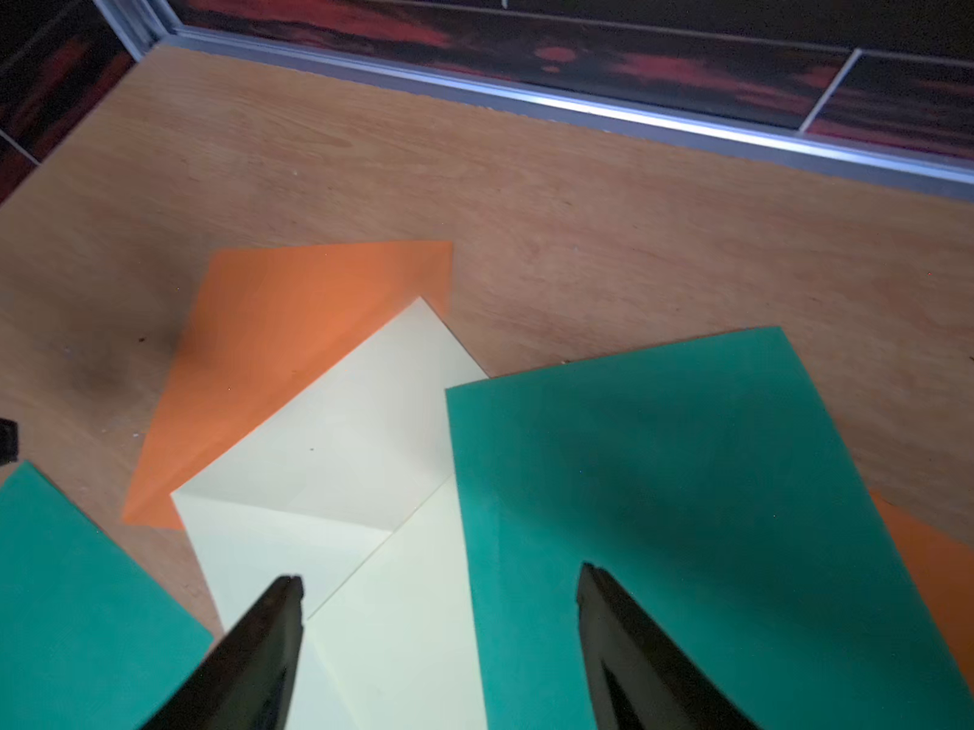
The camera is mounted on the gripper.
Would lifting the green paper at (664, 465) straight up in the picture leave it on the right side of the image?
yes
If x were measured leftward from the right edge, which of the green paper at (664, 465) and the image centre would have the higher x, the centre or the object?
the centre
